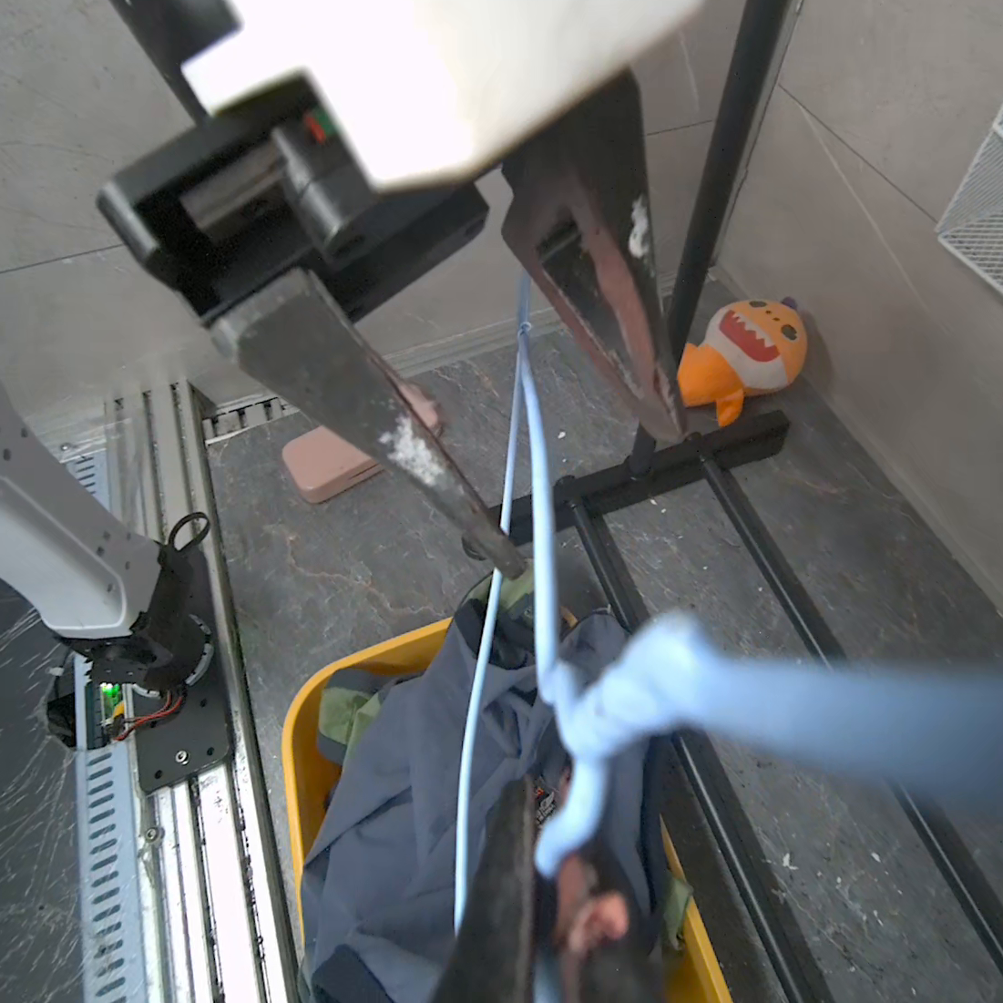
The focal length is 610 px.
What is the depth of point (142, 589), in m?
0.444
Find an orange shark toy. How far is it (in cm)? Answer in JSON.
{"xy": [749, 359], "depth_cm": 69.9}
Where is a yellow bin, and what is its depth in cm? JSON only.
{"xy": [403, 655], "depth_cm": 51.0}
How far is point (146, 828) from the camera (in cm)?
48.3
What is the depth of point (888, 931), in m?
0.476
